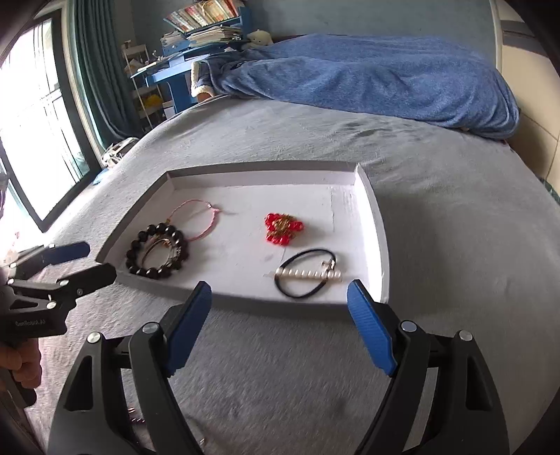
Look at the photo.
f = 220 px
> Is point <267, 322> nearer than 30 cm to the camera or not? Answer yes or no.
yes
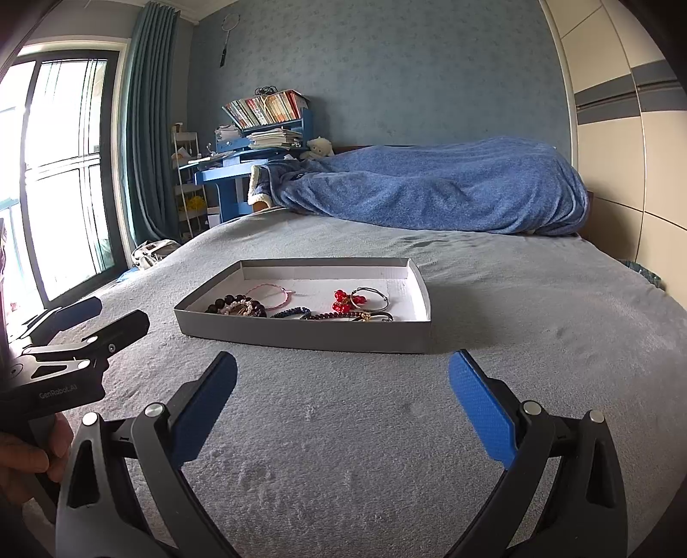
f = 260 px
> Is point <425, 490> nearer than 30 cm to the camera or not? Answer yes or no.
yes
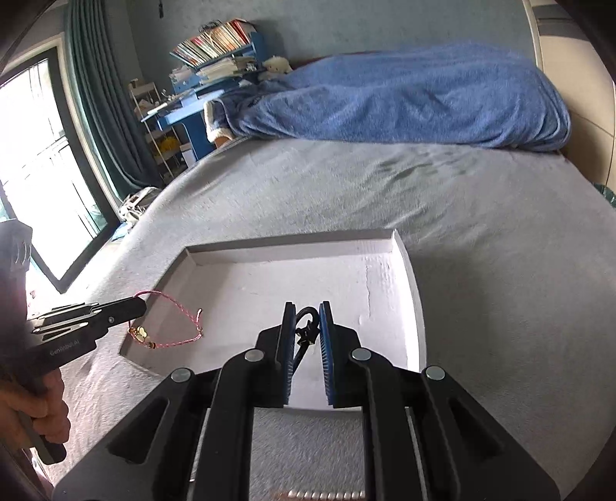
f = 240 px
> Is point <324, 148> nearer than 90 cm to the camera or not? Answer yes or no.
yes
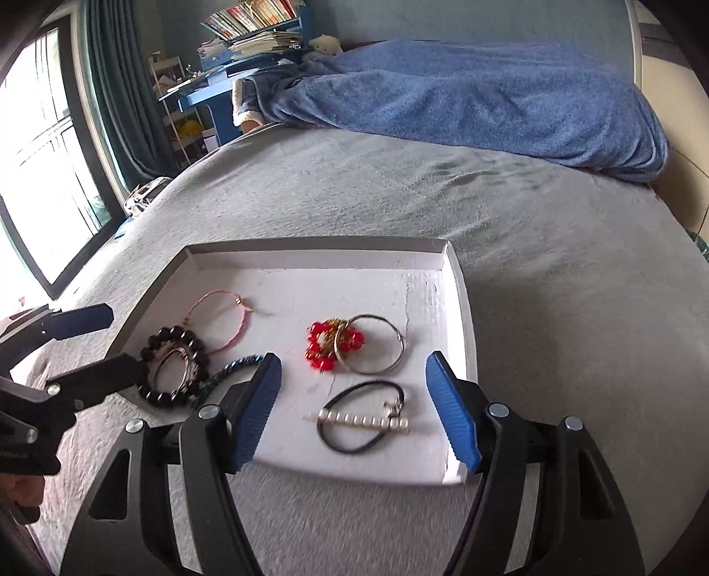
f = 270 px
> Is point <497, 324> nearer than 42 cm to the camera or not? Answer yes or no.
yes
